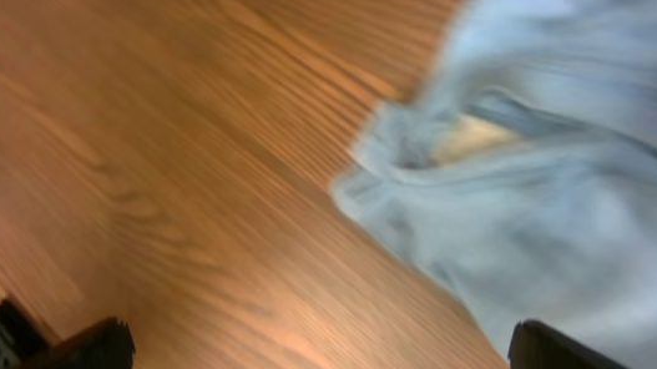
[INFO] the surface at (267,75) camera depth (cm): 25
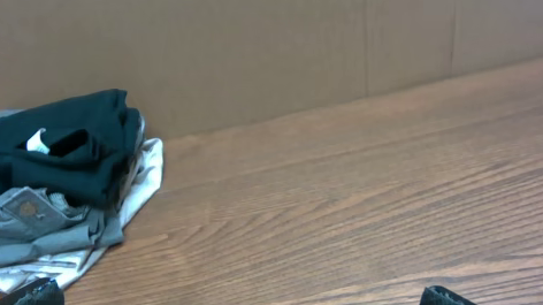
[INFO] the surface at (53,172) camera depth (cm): 34
